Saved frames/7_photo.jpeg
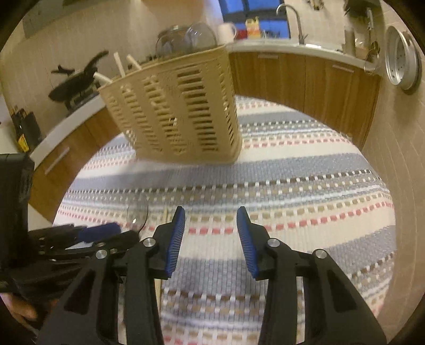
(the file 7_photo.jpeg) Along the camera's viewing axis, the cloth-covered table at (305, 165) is 19.5 cm out.
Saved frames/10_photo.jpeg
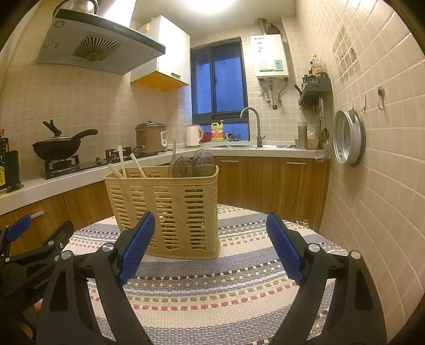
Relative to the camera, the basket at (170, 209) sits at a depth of 22.6 cm.
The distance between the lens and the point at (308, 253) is 6.2 cm.
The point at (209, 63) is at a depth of 176.8 cm.
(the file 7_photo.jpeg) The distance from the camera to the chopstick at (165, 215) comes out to 18.8 cm.
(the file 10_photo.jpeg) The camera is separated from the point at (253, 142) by 170.2 cm.
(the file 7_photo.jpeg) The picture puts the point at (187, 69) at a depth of 13.0 cm.
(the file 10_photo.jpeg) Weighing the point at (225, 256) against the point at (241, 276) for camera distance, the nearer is the point at (241, 276).
